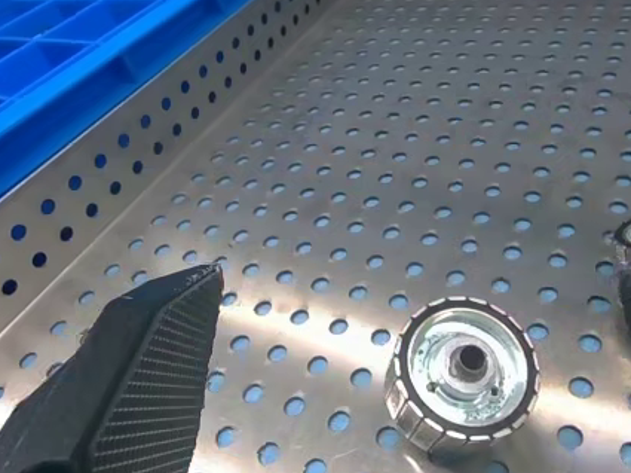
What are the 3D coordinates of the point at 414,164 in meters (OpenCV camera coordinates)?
(0.047, -0.034, 0.276)

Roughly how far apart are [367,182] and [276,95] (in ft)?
0.385

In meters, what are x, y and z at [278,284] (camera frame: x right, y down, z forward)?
(-0.015, 0.019, 0.239)

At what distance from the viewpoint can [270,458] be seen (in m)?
0.184

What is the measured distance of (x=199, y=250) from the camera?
0.886 ft

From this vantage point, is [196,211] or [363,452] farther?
[196,211]

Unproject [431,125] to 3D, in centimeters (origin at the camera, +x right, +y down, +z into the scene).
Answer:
(5.9, -5.7, 29.6)

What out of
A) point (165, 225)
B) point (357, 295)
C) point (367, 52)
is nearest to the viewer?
point (357, 295)

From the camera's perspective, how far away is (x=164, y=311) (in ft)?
0.257

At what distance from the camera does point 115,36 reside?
32.6 centimetres

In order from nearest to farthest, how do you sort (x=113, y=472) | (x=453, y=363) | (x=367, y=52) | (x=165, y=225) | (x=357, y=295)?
(x=113, y=472) < (x=453, y=363) < (x=357, y=295) < (x=165, y=225) < (x=367, y=52)

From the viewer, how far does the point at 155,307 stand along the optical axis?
0.078 m

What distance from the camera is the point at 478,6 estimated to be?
0.385 m

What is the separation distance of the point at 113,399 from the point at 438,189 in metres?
0.211

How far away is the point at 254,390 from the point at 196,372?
12.0 centimetres

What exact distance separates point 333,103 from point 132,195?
12.2 cm

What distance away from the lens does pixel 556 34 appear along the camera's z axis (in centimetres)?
33.4

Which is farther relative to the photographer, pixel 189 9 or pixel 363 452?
pixel 189 9

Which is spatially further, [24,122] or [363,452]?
[24,122]

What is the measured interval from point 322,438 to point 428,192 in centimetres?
12.0

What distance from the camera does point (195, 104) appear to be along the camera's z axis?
33.9 centimetres

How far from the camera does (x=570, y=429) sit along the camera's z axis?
0.549 ft

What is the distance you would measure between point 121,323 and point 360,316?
0.148m
